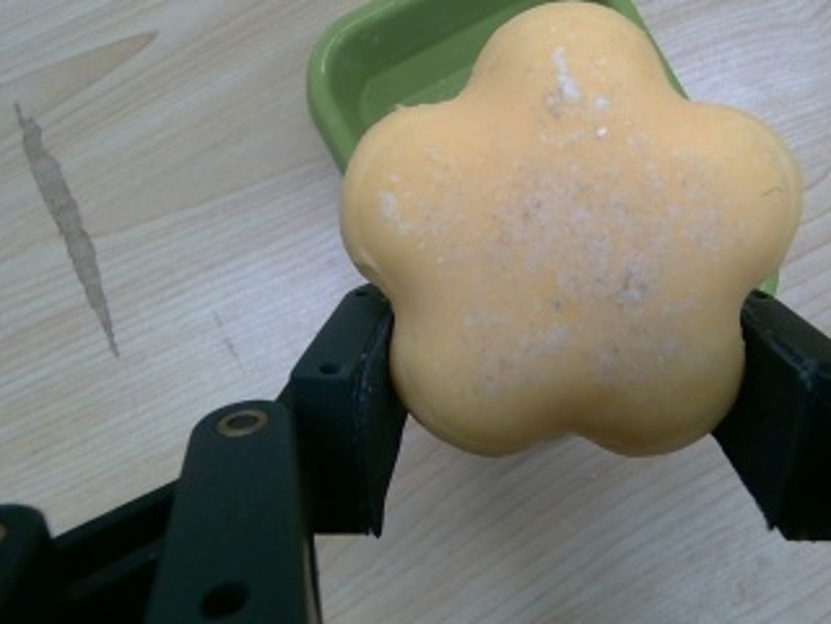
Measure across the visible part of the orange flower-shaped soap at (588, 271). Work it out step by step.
True span ≈ 6.3 cm
Edges: (388, 117), (736, 385)
Apparent span = √((736 - 388)² + (385 - 117)²) = 439 px
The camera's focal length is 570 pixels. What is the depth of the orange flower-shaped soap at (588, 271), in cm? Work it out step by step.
Depth = focal length × true span / apparent span = 570 × 6.3 / 439 = 8.2 cm
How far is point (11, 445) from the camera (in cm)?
18.1
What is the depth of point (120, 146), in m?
0.189
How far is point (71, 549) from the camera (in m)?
0.063
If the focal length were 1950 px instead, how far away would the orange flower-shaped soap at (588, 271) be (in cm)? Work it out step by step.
Depth = focal length × true span / apparent span = 1950 × 6.3 / 439 = 28.0 cm
